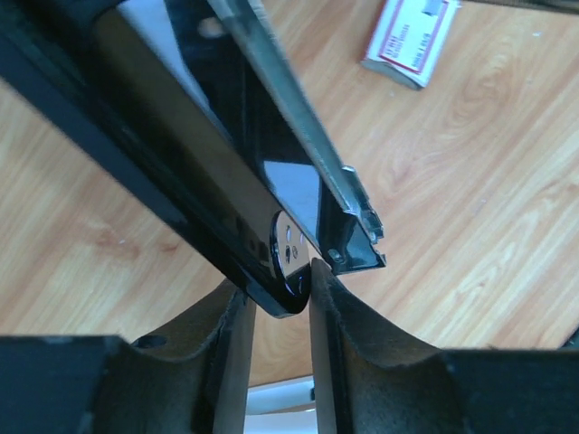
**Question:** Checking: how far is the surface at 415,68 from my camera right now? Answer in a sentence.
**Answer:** From the viewpoint of this photo, the surface at 415,68 is 222 mm away.

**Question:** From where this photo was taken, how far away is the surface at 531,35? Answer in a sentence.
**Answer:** The range from the camera to the surface at 531,35 is 241 mm.

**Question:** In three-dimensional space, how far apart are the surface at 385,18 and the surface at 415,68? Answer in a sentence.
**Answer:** Between the surface at 385,18 and the surface at 415,68, the distance is 32 mm.

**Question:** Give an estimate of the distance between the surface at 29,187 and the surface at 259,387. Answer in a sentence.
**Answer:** The surface at 259,387 lies at a distance from the surface at 29,187 of about 179 mm.

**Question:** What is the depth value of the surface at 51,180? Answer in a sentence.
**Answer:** The distance between the lens and the surface at 51,180 is 216 mm.

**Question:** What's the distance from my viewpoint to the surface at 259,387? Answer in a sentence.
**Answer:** The surface at 259,387 sits 246 mm from the camera.

